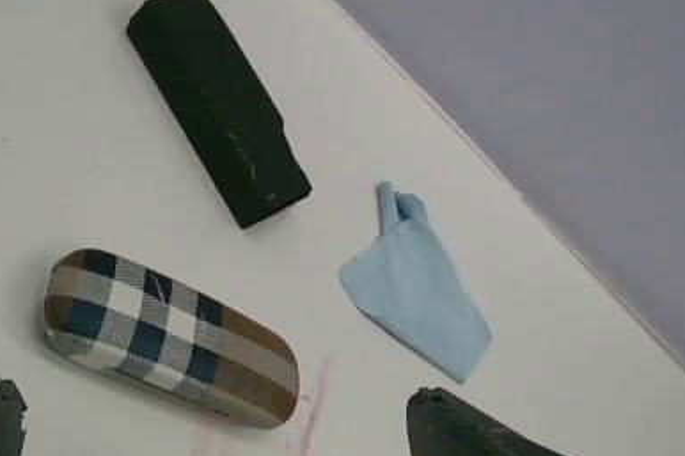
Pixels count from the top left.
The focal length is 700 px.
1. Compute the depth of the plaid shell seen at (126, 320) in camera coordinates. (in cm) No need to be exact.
35 centimetres.
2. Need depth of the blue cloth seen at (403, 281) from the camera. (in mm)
552 millimetres.
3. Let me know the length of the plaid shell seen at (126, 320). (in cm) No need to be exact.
15 centimetres.
